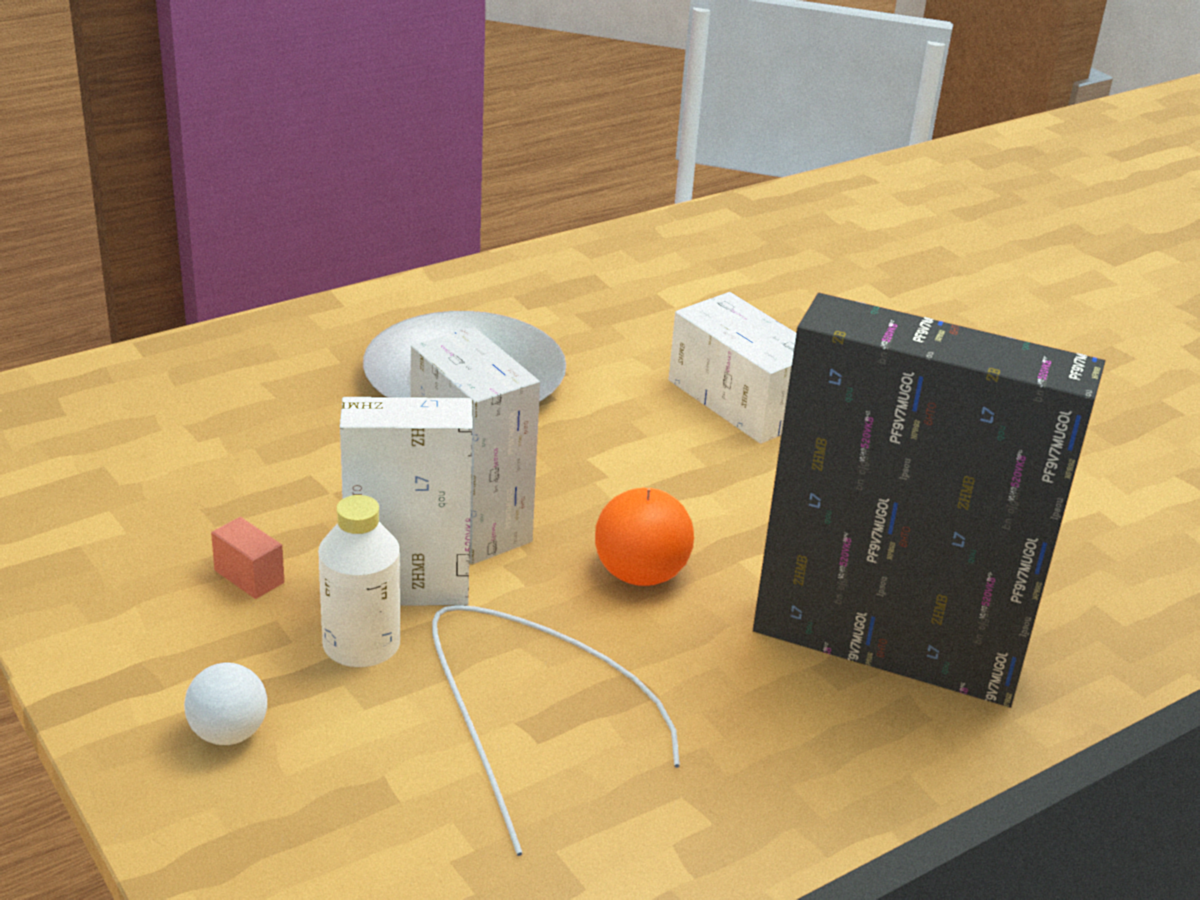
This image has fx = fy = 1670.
The picture puts the point at x=889, y=558 at a depth of 1.23 m.
Looking at the box at x=734, y=363 and the ball at x=225, y=704, what sits nearer the lens is the ball.
The ball at x=225, y=704 and the box at x=734, y=363 are 0.59 m apart.
The scene depth at the point at x=1088, y=463 is 1.54 m.
From the viewpoint of this photo, the point at x=457, y=502 is 1.26 m away.
The distance between the lens and the point at x=853, y=468 is 1.20 m.
When the point at x=324, y=801 and the point at x=580, y=9 are compared by camera distance, the farther is the point at x=580, y=9.
The real-world distance between the point at x=1088, y=463 and the point at x=580, y=9 is approximately 3.55 m.
